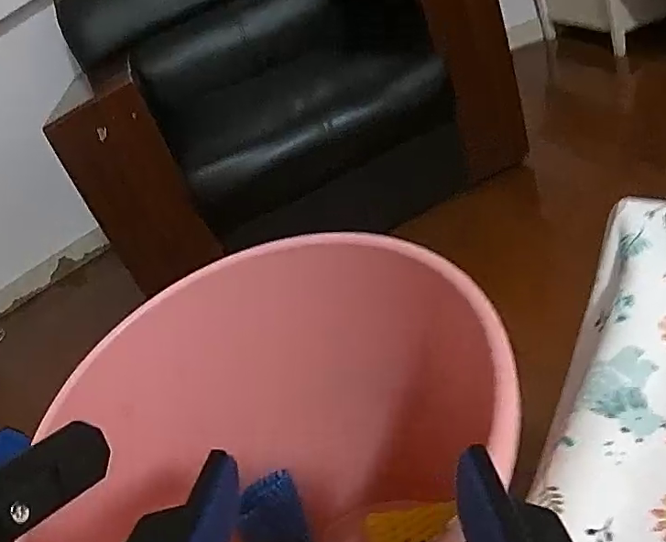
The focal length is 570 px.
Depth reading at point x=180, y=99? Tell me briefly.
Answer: Somewhere near 130.4 centimetres.
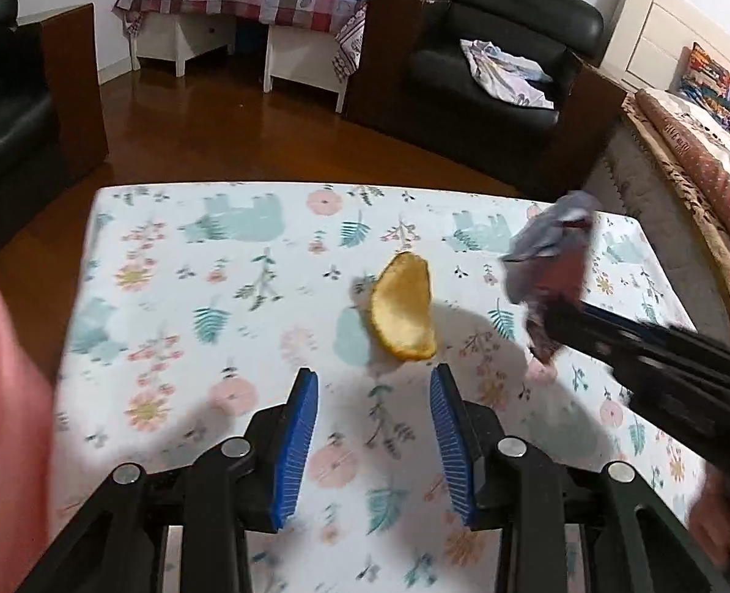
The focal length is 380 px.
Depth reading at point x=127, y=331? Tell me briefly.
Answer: Somewhere near 17.2 centimetres.
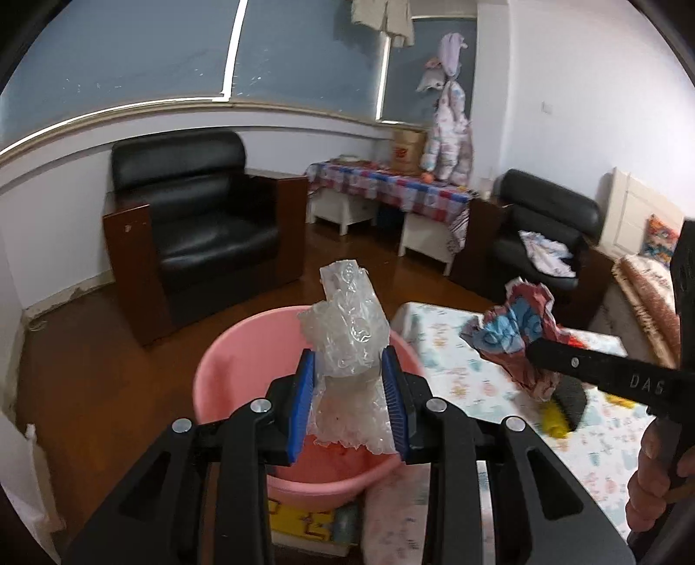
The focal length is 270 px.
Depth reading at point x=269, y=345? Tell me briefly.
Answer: Somewhere near 31.9 centimetres.
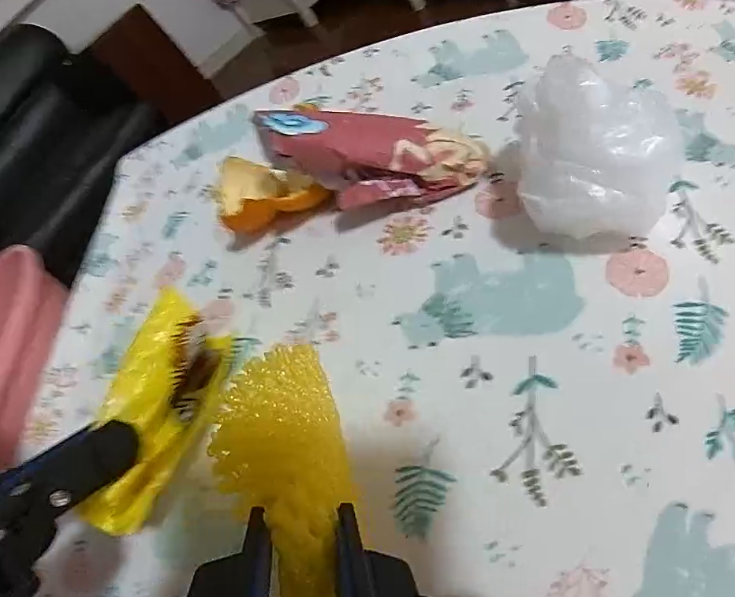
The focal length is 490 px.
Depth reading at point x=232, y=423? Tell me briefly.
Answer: Somewhere near 12.2 centimetres.
